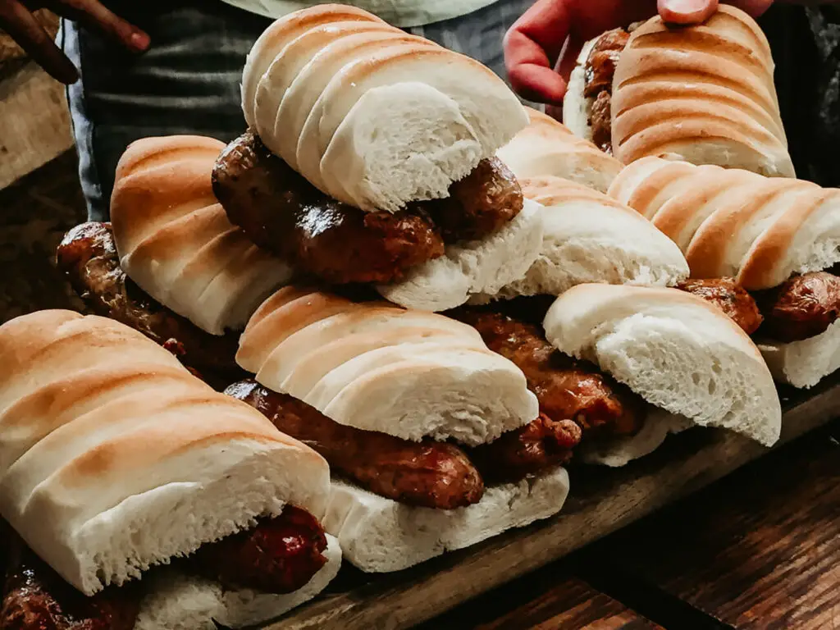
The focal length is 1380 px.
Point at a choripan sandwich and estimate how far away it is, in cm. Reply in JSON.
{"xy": [406, 423], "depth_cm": 43.0}
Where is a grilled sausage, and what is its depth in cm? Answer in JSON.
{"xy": [351, 226], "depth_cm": 44.7}
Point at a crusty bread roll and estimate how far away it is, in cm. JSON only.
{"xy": [385, 368], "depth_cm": 42.2}
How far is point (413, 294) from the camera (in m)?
0.458
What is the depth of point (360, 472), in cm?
43.7
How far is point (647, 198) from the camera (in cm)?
55.4
